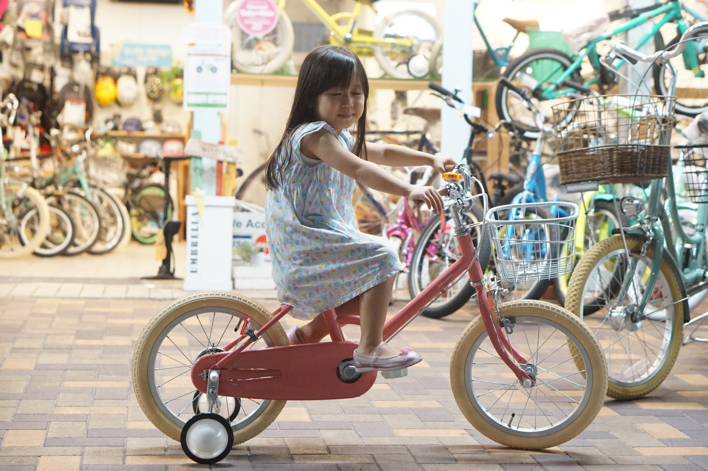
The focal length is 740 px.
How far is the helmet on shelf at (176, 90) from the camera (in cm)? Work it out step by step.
Opposite edges: (176, 77), (176, 103)
Real size ~ 32.9 cm
Apparent size = 103 - 77 = 26 px
Depth = focal length * real size / apparent size = 740 * 32.9 / 26 = 936.4 cm
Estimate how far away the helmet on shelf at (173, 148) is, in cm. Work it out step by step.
Opposite edges: (162, 148), (184, 148)
Real size ~ 27.8 cm
Apparent size = 184 - 162 = 22 px
Depth = focal length * real size / apparent size = 740 * 27.8 / 22 = 935.1 cm
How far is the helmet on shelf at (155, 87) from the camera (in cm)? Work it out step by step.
Opposite edges: (153, 73), (153, 101)
Real size ~ 35.2 cm
Apparent size = 101 - 73 = 28 px
Depth = focal length * real size / apparent size = 740 * 35.2 / 28 = 930.3 cm
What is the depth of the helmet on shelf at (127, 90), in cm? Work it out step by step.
Opposite edges: (127, 74), (127, 106)
Real size ~ 39.3 cm
Apparent size = 106 - 74 = 32 px
Depth = focal length * real size / apparent size = 740 * 39.3 / 32 = 908.8 cm
